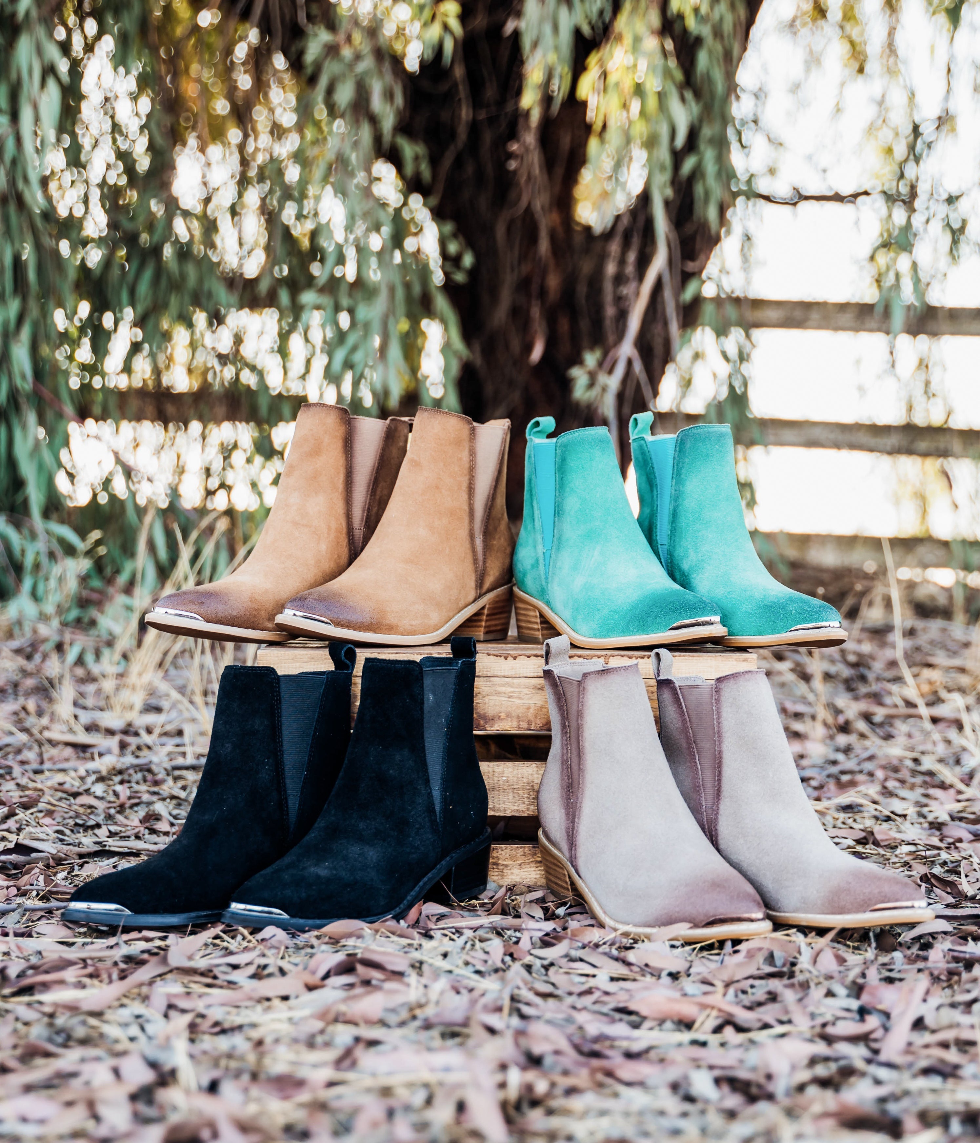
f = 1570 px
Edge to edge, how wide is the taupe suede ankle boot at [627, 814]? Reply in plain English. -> It measures about 0.102 metres.
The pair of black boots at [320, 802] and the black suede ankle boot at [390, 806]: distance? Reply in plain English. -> roughly 0.077 metres
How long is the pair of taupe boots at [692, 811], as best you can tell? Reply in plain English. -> About 0.285 metres, I think.
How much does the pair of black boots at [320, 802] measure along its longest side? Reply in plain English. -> It comes to about 0.307 metres.
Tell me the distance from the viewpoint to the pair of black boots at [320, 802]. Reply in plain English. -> I'd say 1.113 metres.
